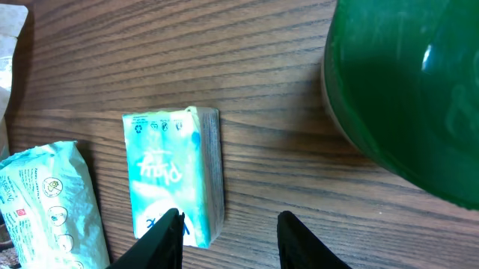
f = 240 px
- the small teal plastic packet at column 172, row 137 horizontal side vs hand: Left.
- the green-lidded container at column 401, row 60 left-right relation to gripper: Right.
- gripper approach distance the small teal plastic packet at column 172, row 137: 0.038 m.
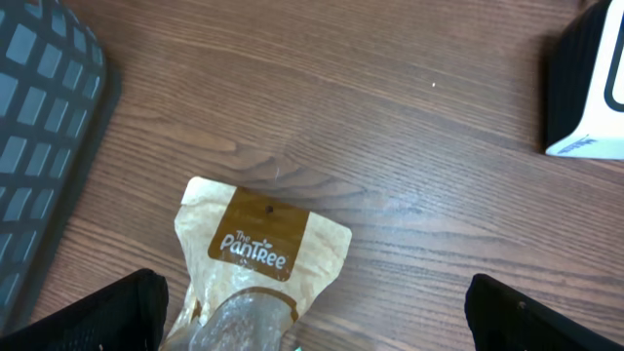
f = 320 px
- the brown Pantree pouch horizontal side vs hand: Left.
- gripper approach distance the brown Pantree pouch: 0.130 m.
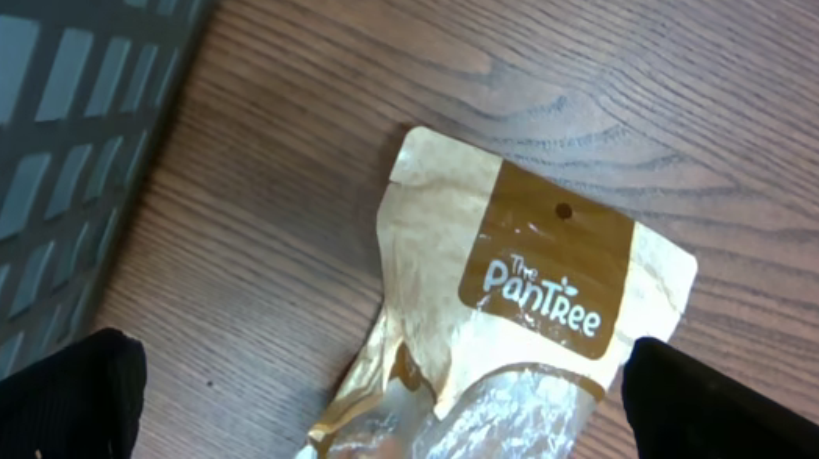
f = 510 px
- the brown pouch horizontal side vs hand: Right.
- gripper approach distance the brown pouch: 0.099 m.
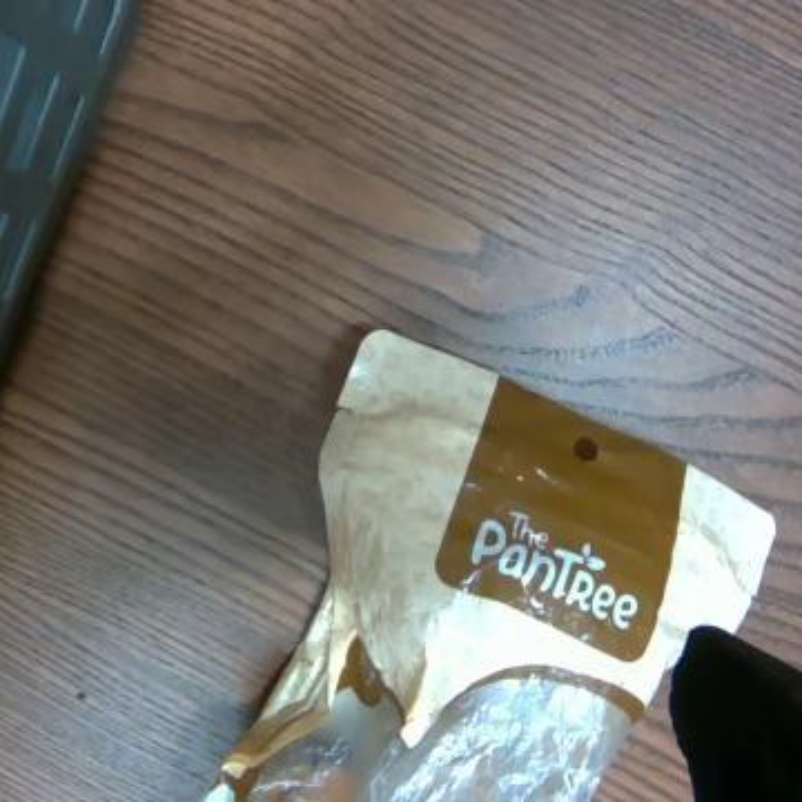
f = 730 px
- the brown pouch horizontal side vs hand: Right.
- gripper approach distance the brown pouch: 0.099 m.
